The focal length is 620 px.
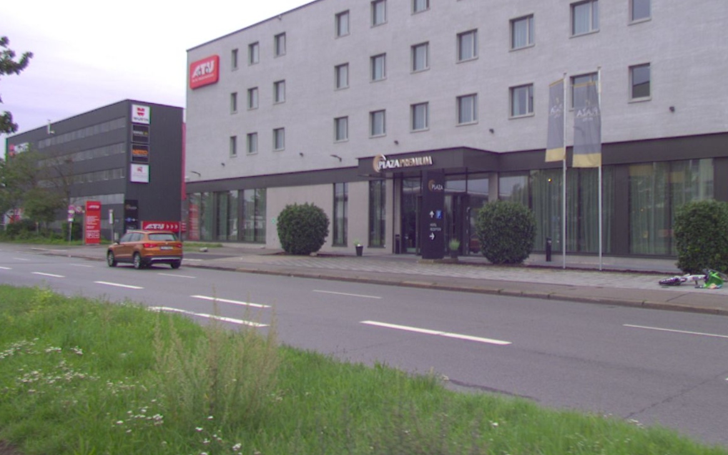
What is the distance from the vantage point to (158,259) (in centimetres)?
2521

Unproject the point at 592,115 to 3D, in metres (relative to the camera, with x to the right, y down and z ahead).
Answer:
(8.04, -3.83, 21.11)

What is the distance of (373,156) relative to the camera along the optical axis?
3524 centimetres

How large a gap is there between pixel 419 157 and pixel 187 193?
119 ft

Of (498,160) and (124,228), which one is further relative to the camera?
(124,228)

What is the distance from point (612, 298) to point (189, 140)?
42.8 m

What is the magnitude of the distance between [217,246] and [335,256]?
571 inches

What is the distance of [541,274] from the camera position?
66.1ft

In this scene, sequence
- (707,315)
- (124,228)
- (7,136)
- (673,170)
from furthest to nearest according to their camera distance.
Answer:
1. (124,228)
2. (673,170)
3. (7,136)
4. (707,315)

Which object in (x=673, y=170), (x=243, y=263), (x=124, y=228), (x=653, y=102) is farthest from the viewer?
(x=124, y=228)

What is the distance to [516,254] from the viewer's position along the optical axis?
22.8 metres

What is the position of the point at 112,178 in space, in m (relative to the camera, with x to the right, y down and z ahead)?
(-22.49, -4.31, 58.50)

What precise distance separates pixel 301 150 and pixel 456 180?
1267 cm

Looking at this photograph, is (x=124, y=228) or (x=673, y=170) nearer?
(x=673, y=170)

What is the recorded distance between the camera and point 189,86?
51.2 meters

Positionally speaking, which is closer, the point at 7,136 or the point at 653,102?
the point at 7,136

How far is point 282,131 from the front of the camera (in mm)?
42122

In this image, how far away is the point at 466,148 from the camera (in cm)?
2717

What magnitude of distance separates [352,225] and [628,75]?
58.2 feet

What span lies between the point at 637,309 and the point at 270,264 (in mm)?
18881

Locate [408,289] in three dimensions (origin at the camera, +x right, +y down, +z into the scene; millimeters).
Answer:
(1333, 1779, 18411)

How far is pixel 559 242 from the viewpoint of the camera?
26.6 m

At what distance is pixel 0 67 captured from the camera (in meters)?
18.9
